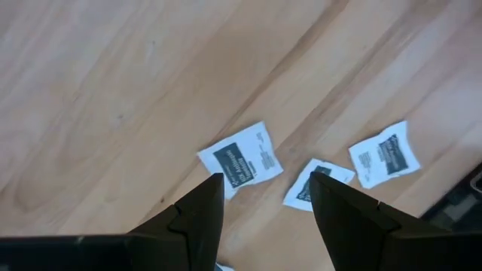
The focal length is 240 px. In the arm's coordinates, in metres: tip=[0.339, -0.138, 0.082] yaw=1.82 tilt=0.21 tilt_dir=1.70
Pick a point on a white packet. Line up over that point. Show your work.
White packet: at (384, 159)
Spot straight below the gripper: (233, 123)
Offset right in the image: about 0.137 m
Offset up in the image: about -0.041 m
Image right, in the arm's axes = (cos(yaw), sin(yaw)) = (cos(1.82), sin(1.82)) = (-0.247, 0.969)
Image up, in the arm's axes = (-sin(yaw), cos(yaw)) = (-0.969, -0.247)
Move = offset right * image right + offset up * image up = 0.137 * (-0.247, 0.969) + (-0.041) * (-0.969, -0.247) = (0.006, 0.143) m
Target = tip + move = (0.339, -0.138) + (0.006, 0.143) = (0.345, 0.005) m
Distance to move = sqrt(0.006^2 + 0.143^2) = 0.143 m
Already lined up (within 0.02 m)? 0.143 >= 0.02, so no
